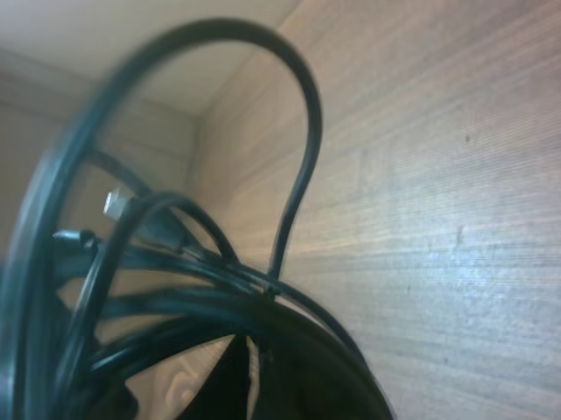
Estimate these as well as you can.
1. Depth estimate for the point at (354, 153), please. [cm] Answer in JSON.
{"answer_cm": 37.9}
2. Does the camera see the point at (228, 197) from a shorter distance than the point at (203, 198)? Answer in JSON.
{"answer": true}
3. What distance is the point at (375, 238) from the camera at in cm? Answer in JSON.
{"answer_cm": 32.9}
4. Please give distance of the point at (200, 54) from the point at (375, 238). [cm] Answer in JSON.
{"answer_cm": 55.8}
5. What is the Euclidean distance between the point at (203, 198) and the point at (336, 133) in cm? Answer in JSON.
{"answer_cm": 42.1}
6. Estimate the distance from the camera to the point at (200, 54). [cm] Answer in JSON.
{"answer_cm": 71.9}
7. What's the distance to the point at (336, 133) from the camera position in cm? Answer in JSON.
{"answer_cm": 41.5}
